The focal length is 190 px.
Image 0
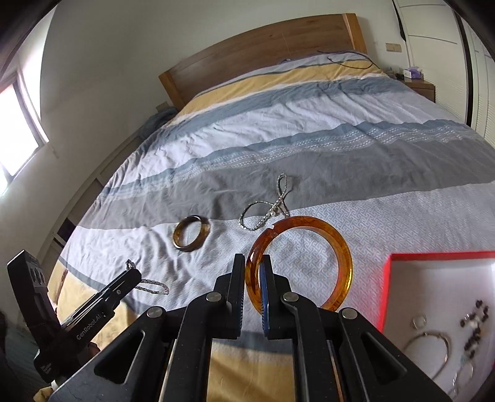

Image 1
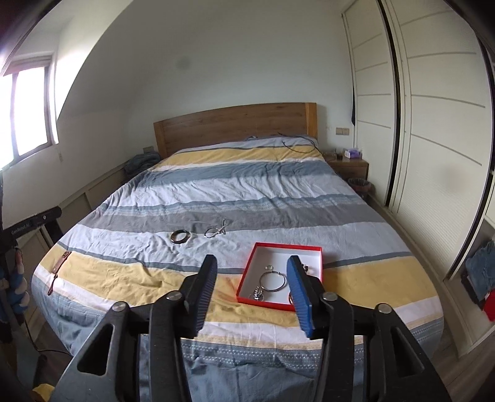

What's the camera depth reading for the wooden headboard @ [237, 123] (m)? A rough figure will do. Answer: 1.85 m
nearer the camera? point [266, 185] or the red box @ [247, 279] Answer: The red box @ [247, 279]
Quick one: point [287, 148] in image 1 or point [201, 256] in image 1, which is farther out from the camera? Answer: Point [287, 148] in image 1
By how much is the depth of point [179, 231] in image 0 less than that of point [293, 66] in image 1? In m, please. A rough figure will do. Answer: 1.21 m
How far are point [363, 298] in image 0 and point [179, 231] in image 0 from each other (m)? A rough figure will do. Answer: 0.32 m
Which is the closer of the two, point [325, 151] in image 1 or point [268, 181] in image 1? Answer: Point [268, 181] in image 1
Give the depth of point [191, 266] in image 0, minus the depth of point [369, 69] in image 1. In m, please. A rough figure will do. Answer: -0.87 m
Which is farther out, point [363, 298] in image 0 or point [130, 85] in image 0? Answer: Point [130, 85] in image 0
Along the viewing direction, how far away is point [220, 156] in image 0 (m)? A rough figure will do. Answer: 0.49 m
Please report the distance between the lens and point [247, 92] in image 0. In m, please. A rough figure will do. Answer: 1.02 m
